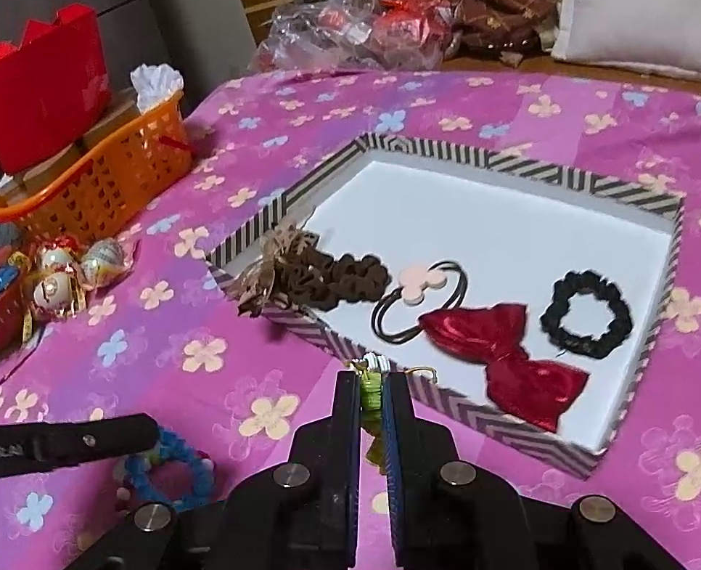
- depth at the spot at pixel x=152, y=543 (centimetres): 6.1
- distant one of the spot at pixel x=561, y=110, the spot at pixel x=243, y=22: spot at pixel x=243, y=22
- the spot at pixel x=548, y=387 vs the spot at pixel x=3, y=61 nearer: spot at pixel x=548, y=387
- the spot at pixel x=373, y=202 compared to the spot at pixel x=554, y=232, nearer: spot at pixel x=554, y=232
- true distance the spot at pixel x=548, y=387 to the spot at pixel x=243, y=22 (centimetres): 154.9
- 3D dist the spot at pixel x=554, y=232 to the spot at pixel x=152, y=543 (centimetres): 34.6
